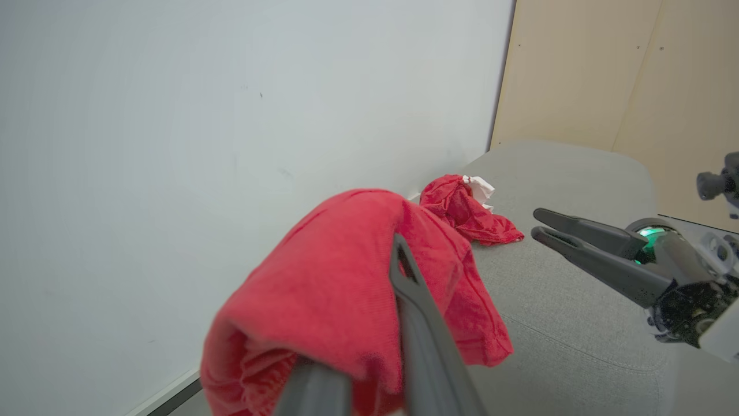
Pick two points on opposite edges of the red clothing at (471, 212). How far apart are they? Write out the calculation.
True size: about 18.3 cm
Endpoints: (431, 183), (511, 241)
Size in pixels = sqrt((511 - 431)^2 + (241 - 183)^2) = 99 px
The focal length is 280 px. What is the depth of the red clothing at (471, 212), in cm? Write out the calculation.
Depth = focal length * true size / size in pixels = 280 * 18.3 / 99 = 51.8 cm
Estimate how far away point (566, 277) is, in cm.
44.3
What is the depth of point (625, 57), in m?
1.05
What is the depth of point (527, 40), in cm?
124.7
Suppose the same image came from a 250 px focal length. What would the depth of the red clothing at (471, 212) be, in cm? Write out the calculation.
Depth = focal length * true size / size in pixels = 250 * 18.3 / 99 = 46.2 cm
